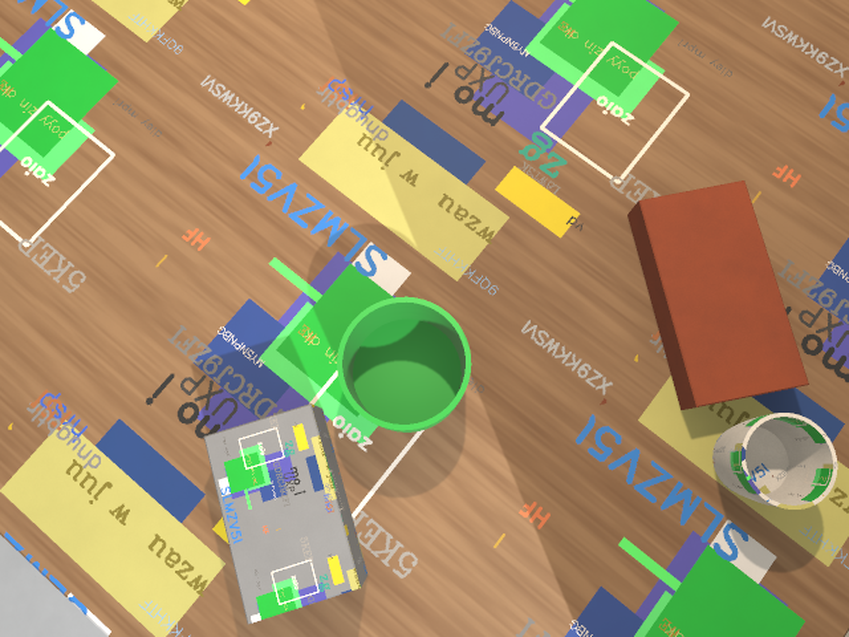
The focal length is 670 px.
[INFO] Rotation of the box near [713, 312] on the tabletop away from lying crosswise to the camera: 79 deg
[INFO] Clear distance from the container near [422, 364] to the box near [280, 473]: 0.8in
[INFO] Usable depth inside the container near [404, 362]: 1.8in
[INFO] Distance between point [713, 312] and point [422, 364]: 7.0in
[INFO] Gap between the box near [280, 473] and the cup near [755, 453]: 8.5in
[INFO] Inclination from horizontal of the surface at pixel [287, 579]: 0 deg
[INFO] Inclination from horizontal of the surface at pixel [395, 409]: 0 deg
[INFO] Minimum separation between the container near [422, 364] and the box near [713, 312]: 5.0in
